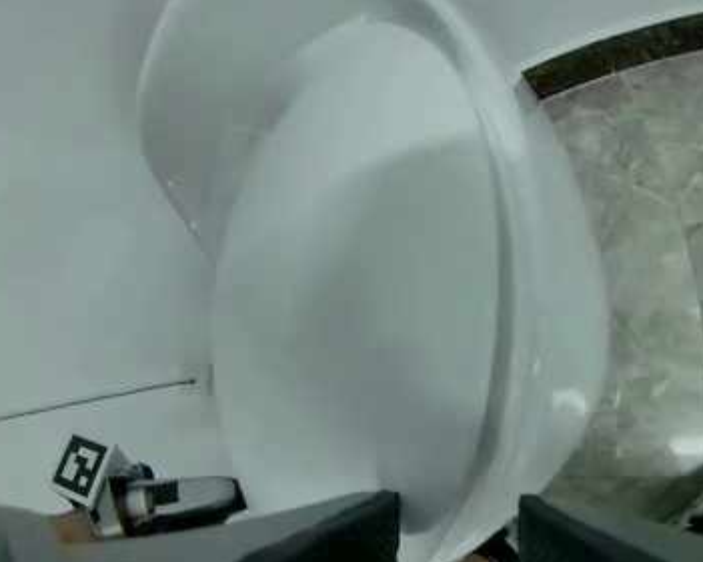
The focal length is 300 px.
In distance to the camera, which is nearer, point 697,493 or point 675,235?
point 697,493

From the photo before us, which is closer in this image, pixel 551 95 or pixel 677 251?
pixel 677 251

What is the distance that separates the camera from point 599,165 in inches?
17.95

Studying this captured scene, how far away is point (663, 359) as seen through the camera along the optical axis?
0.931 feet

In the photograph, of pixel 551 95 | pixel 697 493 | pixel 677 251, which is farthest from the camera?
pixel 551 95

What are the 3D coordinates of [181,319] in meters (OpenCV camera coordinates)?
(-0.482, 0.089, 0.864)

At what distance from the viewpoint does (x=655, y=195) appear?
14.00 inches

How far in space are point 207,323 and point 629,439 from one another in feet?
3.444

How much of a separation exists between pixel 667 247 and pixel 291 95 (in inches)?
22.94

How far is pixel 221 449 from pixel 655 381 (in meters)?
1.038

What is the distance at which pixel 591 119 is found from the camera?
1.617 feet

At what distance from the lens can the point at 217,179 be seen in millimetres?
435

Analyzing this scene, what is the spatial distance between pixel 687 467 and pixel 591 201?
0.504 m

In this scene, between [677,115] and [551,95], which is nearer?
[677,115]

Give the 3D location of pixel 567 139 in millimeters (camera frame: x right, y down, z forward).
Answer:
(430, -334, 530)

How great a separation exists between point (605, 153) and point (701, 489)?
0.637m

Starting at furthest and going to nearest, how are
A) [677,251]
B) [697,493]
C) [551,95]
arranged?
[551,95]
[677,251]
[697,493]

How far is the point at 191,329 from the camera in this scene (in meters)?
0.873

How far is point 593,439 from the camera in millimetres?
335

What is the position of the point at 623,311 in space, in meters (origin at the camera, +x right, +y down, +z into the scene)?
(0.431, 0.029, 0.357)

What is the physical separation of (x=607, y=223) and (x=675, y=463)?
43.4 cm

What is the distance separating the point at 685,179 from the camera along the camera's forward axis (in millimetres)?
315

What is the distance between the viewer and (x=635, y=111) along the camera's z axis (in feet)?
1.363
